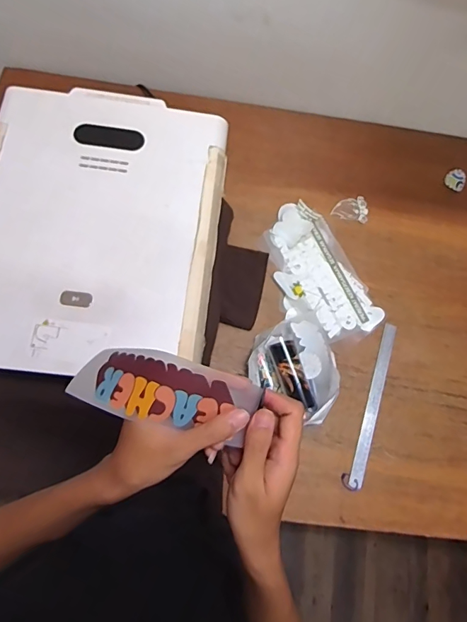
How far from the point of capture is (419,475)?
0.818m

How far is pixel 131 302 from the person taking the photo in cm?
70.3

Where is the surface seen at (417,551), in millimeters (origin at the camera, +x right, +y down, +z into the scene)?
(675, 883, 1564)

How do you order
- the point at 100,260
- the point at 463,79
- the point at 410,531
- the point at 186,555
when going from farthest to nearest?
the point at 463,79, the point at 410,531, the point at 100,260, the point at 186,555

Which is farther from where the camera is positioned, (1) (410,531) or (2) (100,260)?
(1) (410,531)

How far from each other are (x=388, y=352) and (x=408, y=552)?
109.0cm

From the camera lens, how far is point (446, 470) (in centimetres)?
82.2

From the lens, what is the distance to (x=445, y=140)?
1.079 m

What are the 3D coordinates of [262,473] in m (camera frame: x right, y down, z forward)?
(0.023, 0.129, 0.340)

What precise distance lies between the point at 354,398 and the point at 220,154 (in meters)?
0.538

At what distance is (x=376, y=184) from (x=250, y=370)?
1.778 ft

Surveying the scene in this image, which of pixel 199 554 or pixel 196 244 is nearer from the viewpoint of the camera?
pixel 199 554

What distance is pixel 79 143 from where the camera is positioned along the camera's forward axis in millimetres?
746

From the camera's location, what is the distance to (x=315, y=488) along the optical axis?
809 millimetres

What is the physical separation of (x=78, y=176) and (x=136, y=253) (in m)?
0.166

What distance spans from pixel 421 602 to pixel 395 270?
4.277ft

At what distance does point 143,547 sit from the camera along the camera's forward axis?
0.587 meters

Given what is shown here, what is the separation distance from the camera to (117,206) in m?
0.726

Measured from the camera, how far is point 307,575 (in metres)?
1.490

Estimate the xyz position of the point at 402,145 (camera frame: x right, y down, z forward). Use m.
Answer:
(0.418, -0.411, 1.059)

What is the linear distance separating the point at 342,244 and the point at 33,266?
0.620 metres

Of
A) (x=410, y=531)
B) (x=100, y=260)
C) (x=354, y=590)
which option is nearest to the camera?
(x=100, y=260)

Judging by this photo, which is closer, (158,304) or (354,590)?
(158,304)
